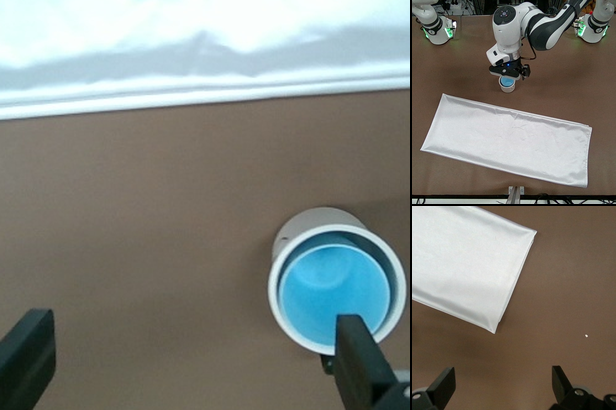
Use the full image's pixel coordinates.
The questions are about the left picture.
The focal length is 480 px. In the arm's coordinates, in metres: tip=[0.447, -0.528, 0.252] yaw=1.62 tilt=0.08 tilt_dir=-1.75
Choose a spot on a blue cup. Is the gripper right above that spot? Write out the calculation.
Blue cup: at (326, 287)
Going straight down, the gripper lands at: (238, 205)
Offset right in the picture ≈ 0.069 m
Offset up in the picture ≈ -0.049 m
Picture right, in the arm's axes = (cos(yaw), sin(yaw)) = (cos(1.62), sin(1.62)) = (-0.049, 0.999)
Picture up, in the arm's axes = (-sin(yaw), cos(yaw)) = (-0.999, -0.049)
Move = offset right * picture right + offset up * picture up = 0.069 * (-0.049, 0.999) + (-0.049) * (-0.999, -0.049) = (0.046, 0.071) m
Goal = tip + move = (0.447, -0.528) + (0.046, 0.071) = (0.493, -0.457) m
Distance to move = sqrt(0.046^2 + 0.071^2) = 0.085 m
Lined up (within 0.02 m)? 0.085 >= 0.02, so no
